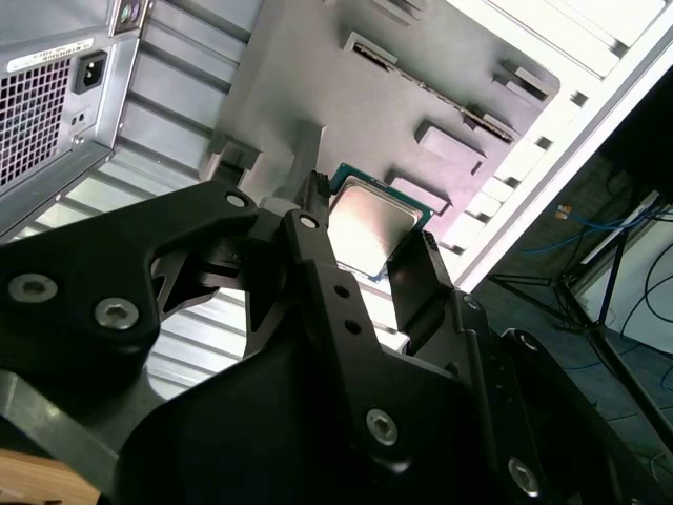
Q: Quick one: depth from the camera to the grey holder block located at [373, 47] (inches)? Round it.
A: Its depth is about 11 in.
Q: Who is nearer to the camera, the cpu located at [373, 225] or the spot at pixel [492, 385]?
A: The spot at pixel [492, 385], I think.
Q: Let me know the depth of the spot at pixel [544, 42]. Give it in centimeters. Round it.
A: Roughly 30 cm from the viewpoint.
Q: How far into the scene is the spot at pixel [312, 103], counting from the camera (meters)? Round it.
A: About 0.32 m.
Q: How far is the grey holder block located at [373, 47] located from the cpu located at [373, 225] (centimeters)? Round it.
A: roughly 18 cm
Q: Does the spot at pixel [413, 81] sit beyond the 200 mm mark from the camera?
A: Yes.
